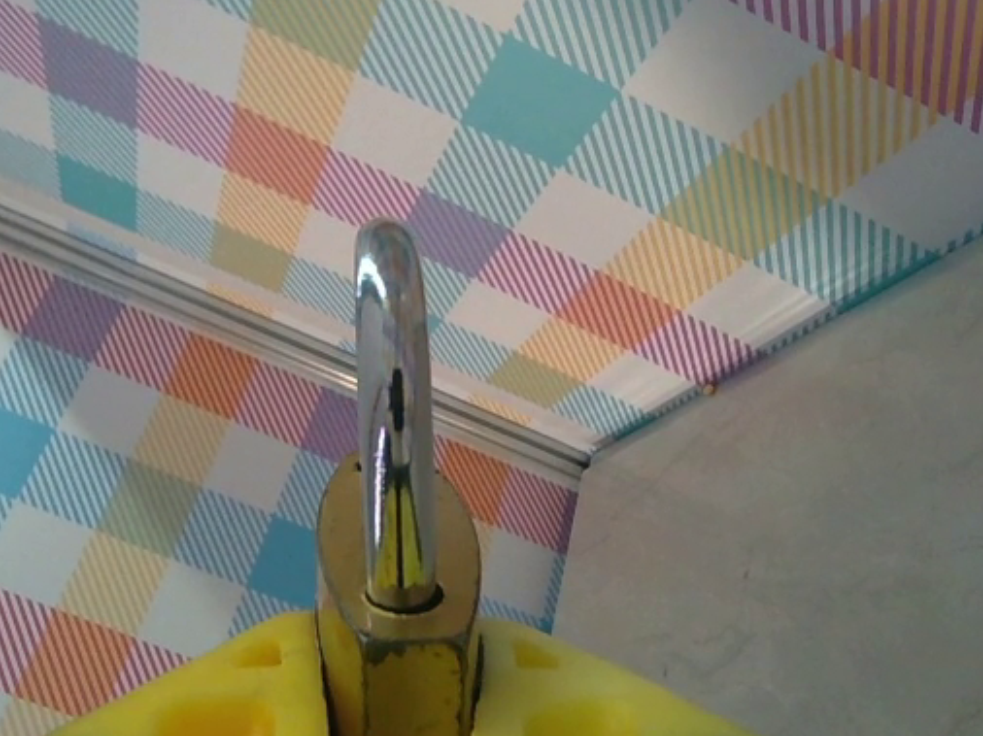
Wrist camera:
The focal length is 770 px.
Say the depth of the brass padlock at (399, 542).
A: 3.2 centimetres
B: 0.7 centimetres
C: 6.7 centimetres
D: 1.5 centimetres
C
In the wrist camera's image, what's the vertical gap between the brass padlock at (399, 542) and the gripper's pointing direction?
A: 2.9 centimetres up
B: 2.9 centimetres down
A
